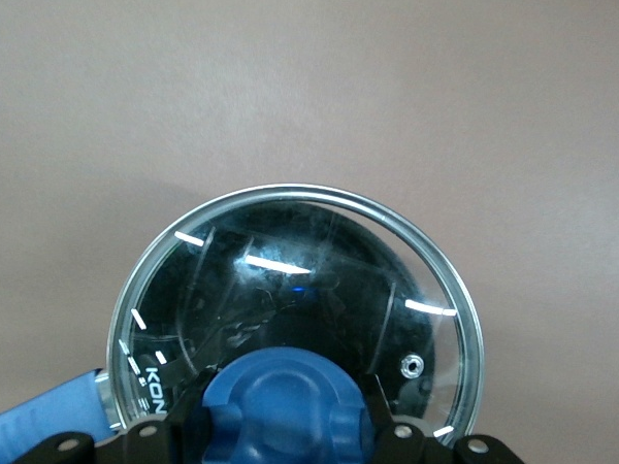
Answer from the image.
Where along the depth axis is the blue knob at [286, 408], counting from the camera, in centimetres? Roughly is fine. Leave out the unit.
13
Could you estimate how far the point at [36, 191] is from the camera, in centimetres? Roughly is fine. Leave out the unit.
28
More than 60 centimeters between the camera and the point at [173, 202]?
nope
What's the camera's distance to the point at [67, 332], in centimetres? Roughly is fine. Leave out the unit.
29
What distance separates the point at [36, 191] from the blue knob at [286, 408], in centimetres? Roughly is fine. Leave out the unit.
25
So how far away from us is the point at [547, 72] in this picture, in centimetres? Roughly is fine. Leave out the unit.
28
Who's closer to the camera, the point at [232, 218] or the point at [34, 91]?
point at [232, 218]
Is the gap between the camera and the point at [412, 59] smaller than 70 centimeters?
yep
